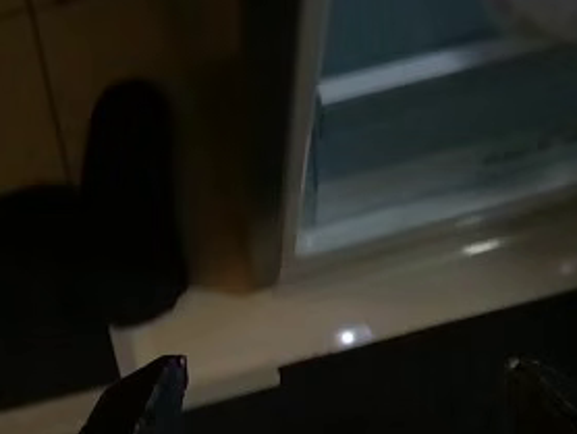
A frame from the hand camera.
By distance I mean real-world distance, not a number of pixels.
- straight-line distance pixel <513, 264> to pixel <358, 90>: 353 mm
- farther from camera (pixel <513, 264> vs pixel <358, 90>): pixel <513, 264>
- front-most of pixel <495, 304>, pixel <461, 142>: pixel <461, 142>
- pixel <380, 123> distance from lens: 505 mm
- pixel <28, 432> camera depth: 686 mm
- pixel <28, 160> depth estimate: 764 mm
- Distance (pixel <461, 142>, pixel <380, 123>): 104 mm
